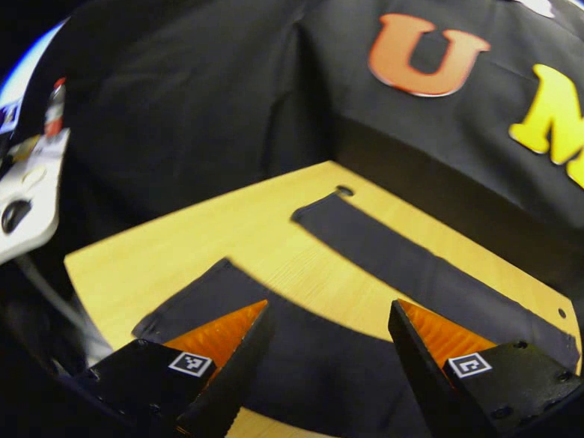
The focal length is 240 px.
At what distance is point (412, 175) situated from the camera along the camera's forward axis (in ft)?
1.94

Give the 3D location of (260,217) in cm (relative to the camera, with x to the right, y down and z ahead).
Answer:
(-5.6, -0.3, 42.5)

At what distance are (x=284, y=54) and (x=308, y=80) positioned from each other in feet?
0.43

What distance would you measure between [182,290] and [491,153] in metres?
0.71

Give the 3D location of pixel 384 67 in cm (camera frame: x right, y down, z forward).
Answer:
(22.8, -46.8, 49.1)

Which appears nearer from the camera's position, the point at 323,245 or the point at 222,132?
the point at 323,245

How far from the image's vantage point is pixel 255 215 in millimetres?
425

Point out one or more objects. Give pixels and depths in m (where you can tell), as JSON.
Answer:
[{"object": "bottle", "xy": [55, 108]}, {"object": "wooden table", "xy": [191, 250], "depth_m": 0.319}]

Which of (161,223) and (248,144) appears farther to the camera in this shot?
(248,144)

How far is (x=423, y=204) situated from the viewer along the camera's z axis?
61.2 centimetres

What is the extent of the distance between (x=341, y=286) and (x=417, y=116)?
0.52 meters

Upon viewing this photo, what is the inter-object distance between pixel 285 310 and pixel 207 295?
0.320ft

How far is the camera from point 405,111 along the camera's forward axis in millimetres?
520

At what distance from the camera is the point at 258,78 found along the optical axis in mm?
610

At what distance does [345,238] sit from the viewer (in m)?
0.42

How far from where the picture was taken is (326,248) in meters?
0.39

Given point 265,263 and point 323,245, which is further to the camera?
point 323,245

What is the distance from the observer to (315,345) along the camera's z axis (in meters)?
0.24
